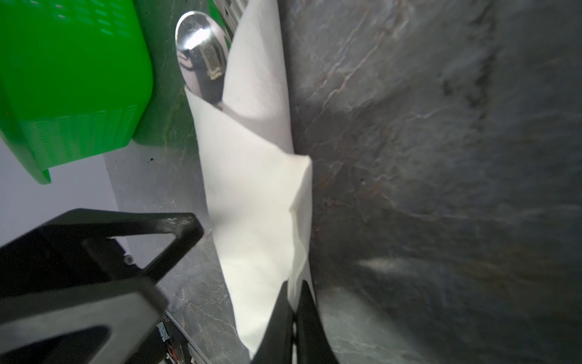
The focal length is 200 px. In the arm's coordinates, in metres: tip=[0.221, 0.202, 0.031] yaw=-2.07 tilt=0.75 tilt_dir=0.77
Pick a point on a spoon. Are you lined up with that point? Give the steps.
Spoon: at (202, 60)
Where the gripper would land if lowered vertically: (315, 270)
Gap right in the image ≈ -0.061 m
Gap up in the image ≈ 0.100 m
Image right, in the arm's axes = (cos(yaw), sin(yaw)) = (cos(-2.07), sin(-2.07)) = (-0.479, -0.878)
Image up, in the arm's axes = (-sin(yaw), cos(yaw)) = (0.878, -0.479)
Move = gap right × image right + gap up × image up = -0.061 × (-0.479, -0.878) + 0.100 × (0.878, -0.479) = (0.117, 0.006) m
New position = tip + move = (0.221, 0.202) + (0.117, 0.006) = (0.338, 0.208) m
Distance to move = √(0.117² + 0.006²) = 0.117 m
Lined up (within 0.02 m)? 0.117 ≥ 0.02, so no
